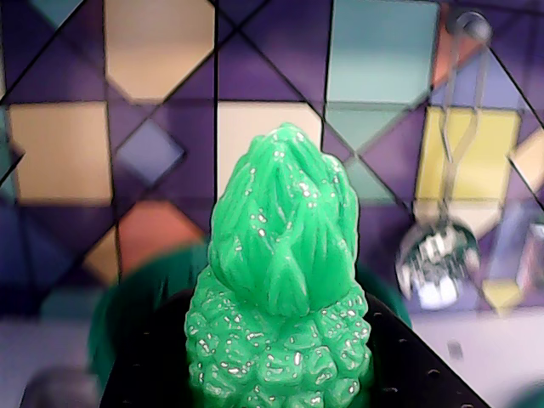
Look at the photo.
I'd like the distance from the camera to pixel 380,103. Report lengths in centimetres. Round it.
Looks like 30 centimetres.
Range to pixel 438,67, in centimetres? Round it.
It's roughly 30 centimetres from the lens.
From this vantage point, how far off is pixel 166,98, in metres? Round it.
0.28 metres, roughly.
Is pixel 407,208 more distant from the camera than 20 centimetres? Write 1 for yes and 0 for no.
1
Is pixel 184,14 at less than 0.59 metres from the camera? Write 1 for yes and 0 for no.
1
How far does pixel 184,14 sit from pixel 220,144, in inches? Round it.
The distance is about 3 inches.
